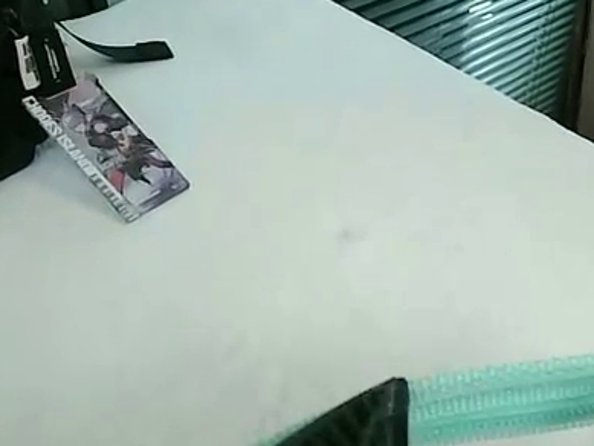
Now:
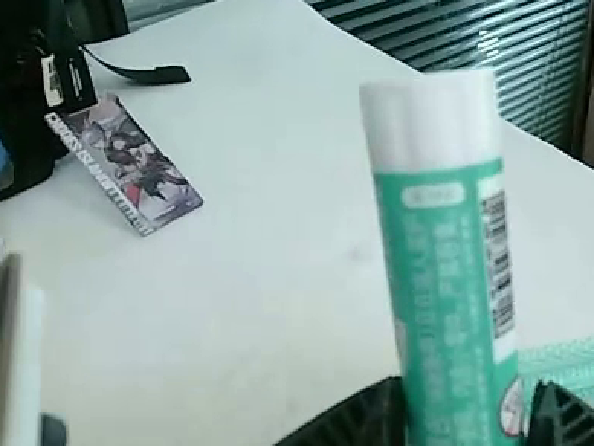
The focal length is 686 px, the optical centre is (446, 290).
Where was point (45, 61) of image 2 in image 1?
[19, 43]
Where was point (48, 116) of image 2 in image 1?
[25, 100]
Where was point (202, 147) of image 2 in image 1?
[186, 128]
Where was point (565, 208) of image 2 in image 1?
[561, 185]
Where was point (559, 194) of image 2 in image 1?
[554, 170]
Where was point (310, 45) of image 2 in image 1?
[295, 16]
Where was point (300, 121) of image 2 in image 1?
[286, 98]
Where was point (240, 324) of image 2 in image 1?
[230, 313]
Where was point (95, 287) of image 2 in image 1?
[80, 278]
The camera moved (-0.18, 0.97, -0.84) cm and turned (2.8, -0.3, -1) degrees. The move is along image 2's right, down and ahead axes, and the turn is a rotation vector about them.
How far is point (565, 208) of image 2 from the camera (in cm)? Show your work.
In image 1: (561, 185)
Lens distortion: small
Corrected for the turn = (561, 185) rotated by (-2.8, 0.3, 1) degrees = (565, 221)
Parallax in y = 221 − 208 = 13 px
Pixels from centre = 221 − 290 = -69 px
Depth = (focal length × move down − pixels from centre × move ahead) / parallax = (686 × 0.97 − (-69) × (-0.84)) / 13 = (665.42 − 57.96) / 13 = 607.46 / 13 = 46.7 cm
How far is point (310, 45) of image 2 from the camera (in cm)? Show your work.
In image 1: (295, 16)
Lens distortion: small
Corrected for the turn = (295, 16) rotated by (-2.8, 0.3, 1) degrees = (306, 52)
Parallax in y = 52 − 45 = 7 px, too small to triangulate
Depth ≈ 58.1 cm
